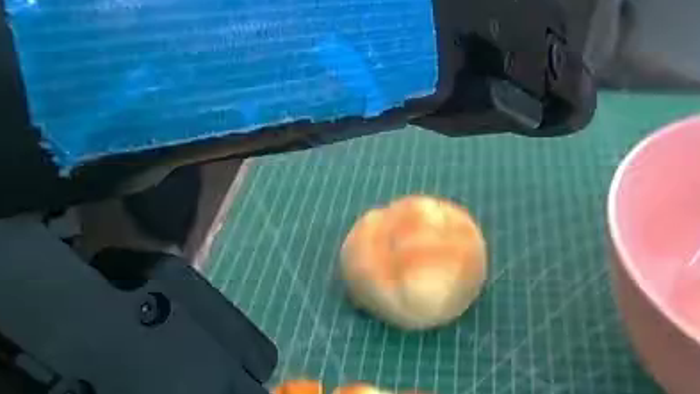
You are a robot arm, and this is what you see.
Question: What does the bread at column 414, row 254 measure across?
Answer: 7.8cm

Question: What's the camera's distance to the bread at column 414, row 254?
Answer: 35.9cm

